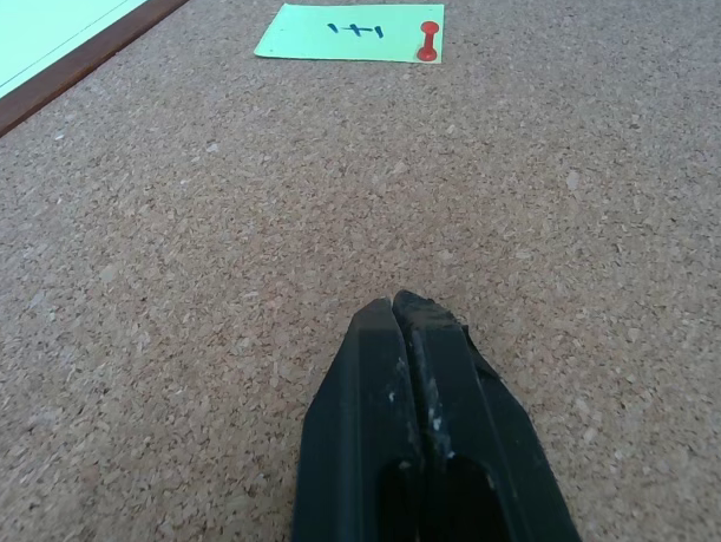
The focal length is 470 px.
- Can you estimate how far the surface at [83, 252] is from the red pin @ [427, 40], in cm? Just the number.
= 14.8
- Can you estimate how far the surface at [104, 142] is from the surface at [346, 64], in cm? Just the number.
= 9.2
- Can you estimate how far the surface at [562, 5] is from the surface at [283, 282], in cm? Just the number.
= 18.1
